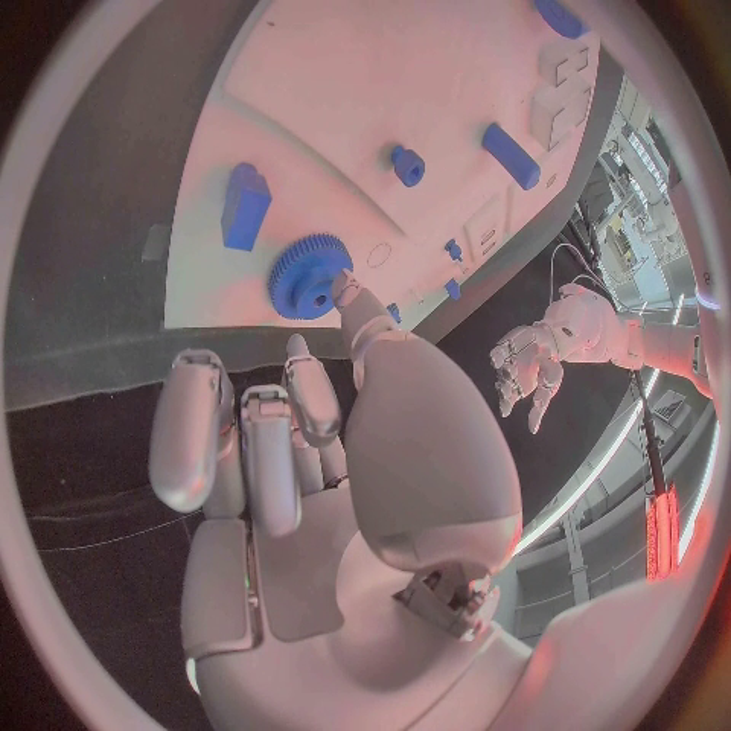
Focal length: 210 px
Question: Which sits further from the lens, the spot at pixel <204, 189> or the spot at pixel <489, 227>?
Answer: the spot at pixel <489, 227>

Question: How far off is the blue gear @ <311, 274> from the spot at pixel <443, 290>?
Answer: 265mm

